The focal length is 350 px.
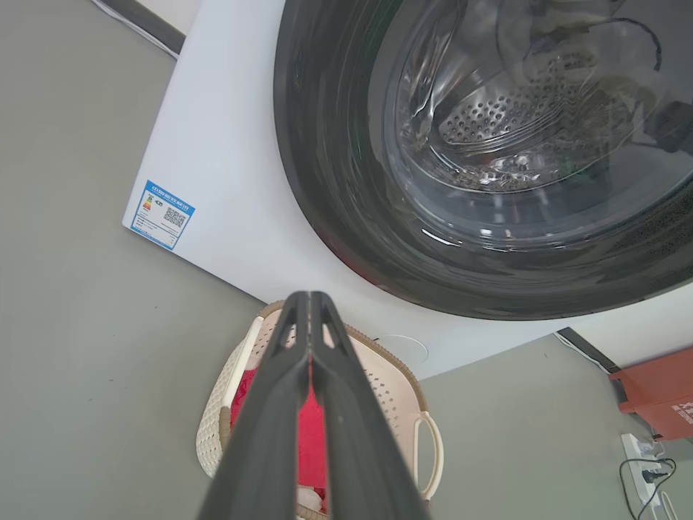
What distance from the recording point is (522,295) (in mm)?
425

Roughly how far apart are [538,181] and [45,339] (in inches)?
23.68

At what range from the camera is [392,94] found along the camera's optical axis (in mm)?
315

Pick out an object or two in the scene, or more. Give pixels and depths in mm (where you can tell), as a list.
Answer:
- power strip [640, 451]
- basket [390, 383]: 548 mm

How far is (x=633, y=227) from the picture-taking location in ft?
1.296

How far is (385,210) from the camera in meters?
0.390

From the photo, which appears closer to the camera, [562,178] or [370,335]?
[562,178]

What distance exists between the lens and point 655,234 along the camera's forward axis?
0.384 meters

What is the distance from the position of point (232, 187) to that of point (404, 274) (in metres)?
0.232

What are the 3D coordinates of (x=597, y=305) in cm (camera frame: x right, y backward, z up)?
(27.8, -40.9, -5.1)

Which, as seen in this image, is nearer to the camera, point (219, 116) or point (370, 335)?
point (219, 116)

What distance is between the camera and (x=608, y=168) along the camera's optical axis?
0.383 meters

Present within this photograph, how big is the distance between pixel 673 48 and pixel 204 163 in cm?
44.9

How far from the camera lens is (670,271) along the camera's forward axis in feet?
1.223

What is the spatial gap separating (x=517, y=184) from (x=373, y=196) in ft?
0.542

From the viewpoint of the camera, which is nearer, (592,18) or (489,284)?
(592,18)

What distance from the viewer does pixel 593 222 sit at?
16.06 inches

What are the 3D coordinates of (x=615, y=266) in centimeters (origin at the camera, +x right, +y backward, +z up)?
(29.2, -40.2, -0.8)
